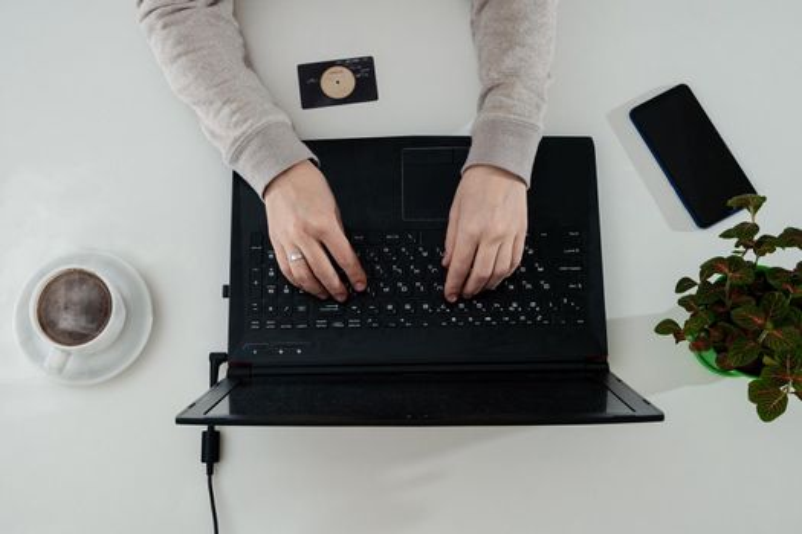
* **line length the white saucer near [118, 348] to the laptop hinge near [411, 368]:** 0.319m
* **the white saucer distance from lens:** 0.822m
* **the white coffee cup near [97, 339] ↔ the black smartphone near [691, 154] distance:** 0.658m
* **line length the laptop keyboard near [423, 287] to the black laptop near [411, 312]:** 0.028m
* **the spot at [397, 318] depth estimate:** 0.780m
